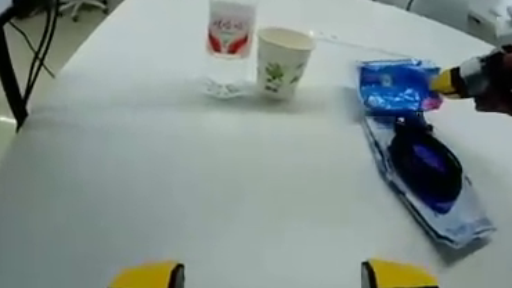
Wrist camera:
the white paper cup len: 4 inches
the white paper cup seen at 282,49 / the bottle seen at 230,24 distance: 3 inches
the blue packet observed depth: 15 inches
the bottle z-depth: 12 inches
